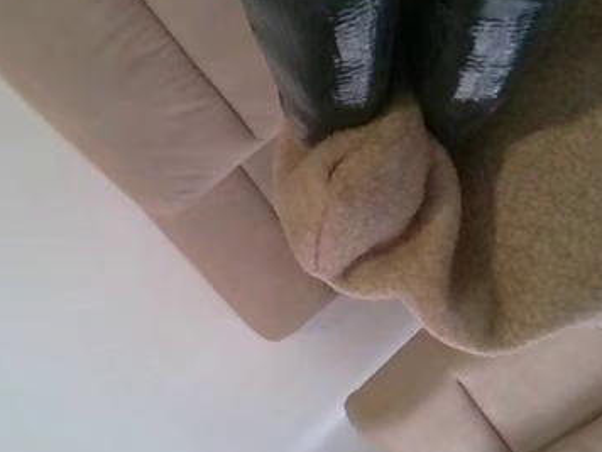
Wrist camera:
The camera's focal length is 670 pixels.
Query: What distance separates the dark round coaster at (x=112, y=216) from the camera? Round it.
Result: I can't spot any dark round coaster.
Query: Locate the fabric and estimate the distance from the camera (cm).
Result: (x=364, y=203), 8 centimeters
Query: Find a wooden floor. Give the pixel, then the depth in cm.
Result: I can't spot any wooden floor.
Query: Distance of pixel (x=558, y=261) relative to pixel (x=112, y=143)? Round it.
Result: 92 centimeters.
